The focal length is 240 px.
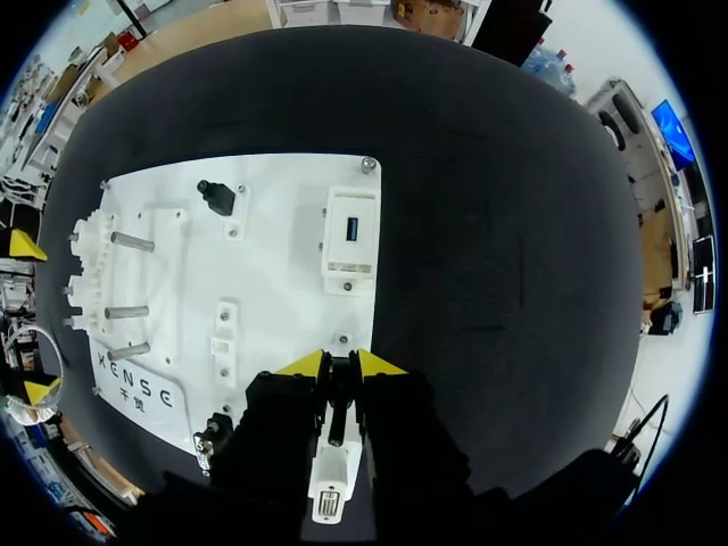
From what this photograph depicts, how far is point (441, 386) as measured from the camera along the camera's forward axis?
14.2 centimetres

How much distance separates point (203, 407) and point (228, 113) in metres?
0.25

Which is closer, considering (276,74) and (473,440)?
(473,440)

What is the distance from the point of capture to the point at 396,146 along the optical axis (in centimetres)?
15.9

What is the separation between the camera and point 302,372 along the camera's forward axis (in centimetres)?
8.4

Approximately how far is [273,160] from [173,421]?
231 millimetres

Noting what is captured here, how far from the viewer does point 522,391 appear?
0.458 feet

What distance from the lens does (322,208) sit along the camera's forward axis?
147 millimetres

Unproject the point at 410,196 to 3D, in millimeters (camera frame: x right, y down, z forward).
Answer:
(40, -48, 155)

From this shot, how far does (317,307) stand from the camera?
0.14 meters

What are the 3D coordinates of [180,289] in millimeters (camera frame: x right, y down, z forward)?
(-124, 17, 142)

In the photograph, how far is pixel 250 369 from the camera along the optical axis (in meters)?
0.14

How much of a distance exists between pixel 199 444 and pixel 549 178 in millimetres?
346

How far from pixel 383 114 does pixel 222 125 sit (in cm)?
13.9

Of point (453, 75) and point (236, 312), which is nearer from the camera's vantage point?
point (236, 312)

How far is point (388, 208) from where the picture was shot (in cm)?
15.4

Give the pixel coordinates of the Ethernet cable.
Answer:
[336, 411]
